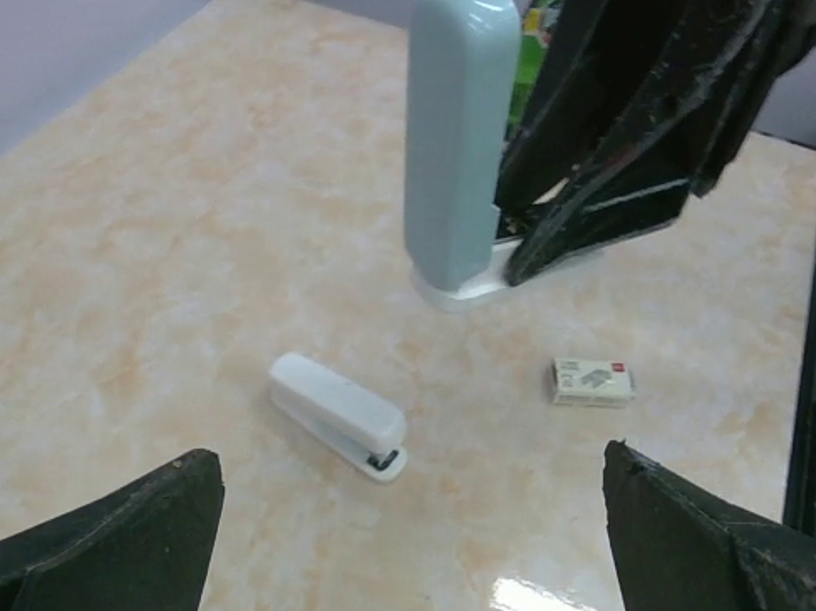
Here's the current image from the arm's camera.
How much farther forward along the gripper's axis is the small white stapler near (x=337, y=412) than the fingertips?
15.9 cm.

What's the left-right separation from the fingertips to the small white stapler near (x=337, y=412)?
Left 4.3 cm.

